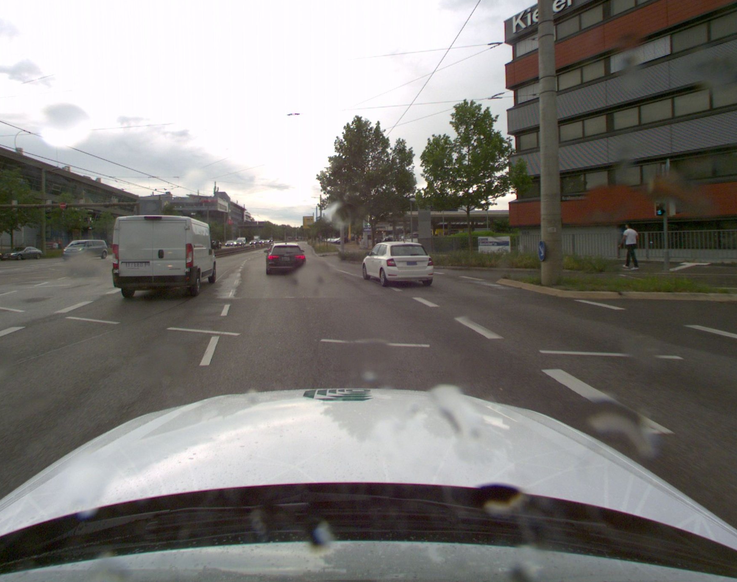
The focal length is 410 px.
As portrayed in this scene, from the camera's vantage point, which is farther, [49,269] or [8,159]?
[8,159]

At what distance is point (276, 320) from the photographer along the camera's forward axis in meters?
7.99

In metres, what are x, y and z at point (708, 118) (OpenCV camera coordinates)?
(19.78, -10.08, 24.93)

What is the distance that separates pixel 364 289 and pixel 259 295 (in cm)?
313

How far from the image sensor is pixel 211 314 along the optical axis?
28.4ft

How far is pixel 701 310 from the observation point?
893cm

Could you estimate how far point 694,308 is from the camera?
924 centimetres

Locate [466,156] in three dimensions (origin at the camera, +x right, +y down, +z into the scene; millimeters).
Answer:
(5296, -7369, 22454)

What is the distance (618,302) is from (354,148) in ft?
70.9

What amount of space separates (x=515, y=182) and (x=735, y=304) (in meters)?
12.3

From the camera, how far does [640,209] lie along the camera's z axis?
1116 inches

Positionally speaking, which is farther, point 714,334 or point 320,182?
point 320,182

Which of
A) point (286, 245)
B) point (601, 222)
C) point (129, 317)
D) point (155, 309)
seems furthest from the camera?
point (601, 222)

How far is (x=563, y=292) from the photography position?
37.0 ft

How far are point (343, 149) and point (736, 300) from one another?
976 inches

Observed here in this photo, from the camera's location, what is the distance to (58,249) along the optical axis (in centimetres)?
6053

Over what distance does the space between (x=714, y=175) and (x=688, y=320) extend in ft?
79.1

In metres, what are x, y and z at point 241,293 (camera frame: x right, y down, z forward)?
(-3.76, 0.06, 11.79)

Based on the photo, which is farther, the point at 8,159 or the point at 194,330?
the point at 8,159

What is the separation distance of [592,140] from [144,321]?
32110 mm

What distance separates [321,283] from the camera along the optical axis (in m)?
14.5

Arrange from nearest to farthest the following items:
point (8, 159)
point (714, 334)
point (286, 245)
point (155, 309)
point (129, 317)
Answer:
point (714, 334), point (129, 317), point (155, 309), point (286, 245), point (8, 159)

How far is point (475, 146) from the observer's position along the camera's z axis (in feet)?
68.1
